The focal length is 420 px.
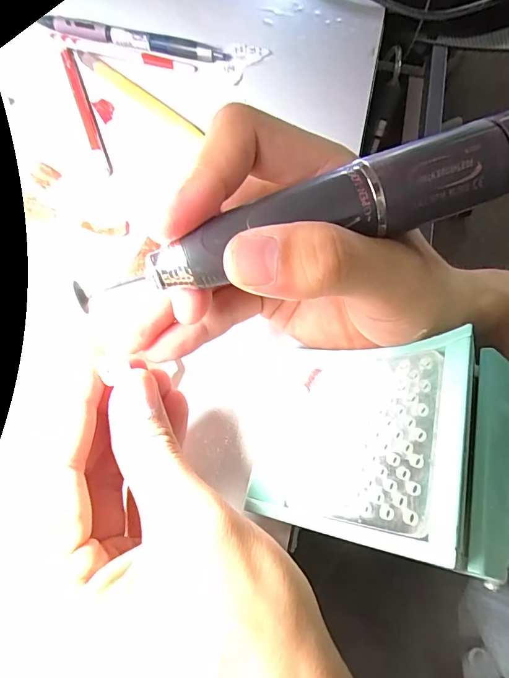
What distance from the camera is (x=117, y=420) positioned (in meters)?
0.15

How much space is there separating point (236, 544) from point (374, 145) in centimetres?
46.3

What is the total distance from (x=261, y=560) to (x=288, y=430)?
73 millimetres

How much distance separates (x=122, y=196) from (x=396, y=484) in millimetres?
217

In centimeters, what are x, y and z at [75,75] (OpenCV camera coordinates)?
(-12.3, -18.2, 28.9)

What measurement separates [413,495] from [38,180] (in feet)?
0.86

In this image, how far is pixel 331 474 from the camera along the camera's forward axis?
16.8cm

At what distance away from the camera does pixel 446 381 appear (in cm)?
14.4

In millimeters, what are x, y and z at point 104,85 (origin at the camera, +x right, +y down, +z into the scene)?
(-104, -177, 292)

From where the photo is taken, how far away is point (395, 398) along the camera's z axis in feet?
0.52

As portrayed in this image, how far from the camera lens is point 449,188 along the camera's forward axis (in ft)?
0.43

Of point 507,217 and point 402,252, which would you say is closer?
point 402,252

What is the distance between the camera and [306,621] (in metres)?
0.12

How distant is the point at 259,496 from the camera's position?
0.18m

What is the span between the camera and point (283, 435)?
0.627 feet

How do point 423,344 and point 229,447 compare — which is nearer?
point 423,344

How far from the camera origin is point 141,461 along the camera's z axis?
0.463 ft

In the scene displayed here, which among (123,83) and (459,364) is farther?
(123,83)

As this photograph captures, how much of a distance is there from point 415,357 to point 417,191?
6.0 cm

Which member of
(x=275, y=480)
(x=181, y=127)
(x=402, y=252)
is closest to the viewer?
(x=402, y=252)

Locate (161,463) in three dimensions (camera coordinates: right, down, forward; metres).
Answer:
(-0.031, 0.041, 0.140)

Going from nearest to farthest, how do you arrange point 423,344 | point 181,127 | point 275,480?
1. point 423,344
2. point 275,480
3. point 181,127
